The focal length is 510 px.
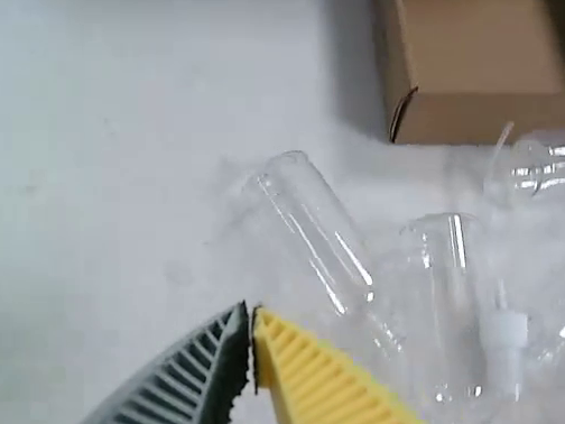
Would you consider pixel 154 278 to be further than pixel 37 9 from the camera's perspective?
No

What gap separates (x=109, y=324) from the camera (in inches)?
10.29

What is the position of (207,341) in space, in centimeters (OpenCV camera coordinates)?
(-1.6, 2.8, 11.0)

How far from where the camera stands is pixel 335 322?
258 mm

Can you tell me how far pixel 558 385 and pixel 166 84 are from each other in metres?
0.283

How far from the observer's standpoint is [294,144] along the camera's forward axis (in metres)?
0.310

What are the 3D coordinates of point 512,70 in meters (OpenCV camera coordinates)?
(0.146, -0.090, 0.325)

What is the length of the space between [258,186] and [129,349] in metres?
0.113

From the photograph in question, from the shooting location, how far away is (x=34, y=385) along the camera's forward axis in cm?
25.0

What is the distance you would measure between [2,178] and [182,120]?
11.1 centimetres

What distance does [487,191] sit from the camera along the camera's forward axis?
291 millimetres

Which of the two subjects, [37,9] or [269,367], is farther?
[37,9]

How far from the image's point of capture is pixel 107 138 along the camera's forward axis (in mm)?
315

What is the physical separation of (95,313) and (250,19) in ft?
0.729

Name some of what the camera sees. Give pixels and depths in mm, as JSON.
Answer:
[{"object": "box", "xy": [506, 114], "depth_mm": 284}]

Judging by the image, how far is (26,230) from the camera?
11.30 inches

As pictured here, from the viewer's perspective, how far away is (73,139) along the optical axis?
12.38 inches

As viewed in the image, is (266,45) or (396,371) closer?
(396,371)
